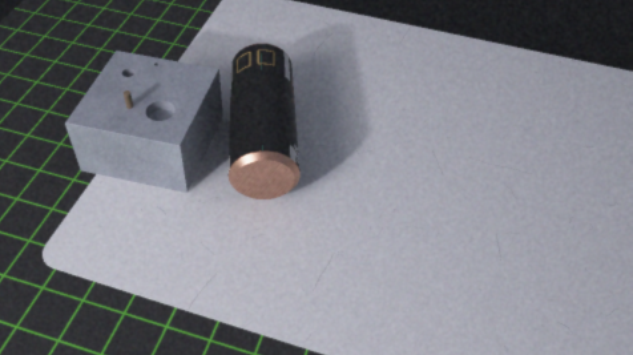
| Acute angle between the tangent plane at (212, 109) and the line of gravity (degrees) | 0 |
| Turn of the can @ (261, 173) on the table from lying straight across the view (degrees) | 86 |
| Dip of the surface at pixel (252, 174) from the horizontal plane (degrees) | 90 |
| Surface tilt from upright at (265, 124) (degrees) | 87 |
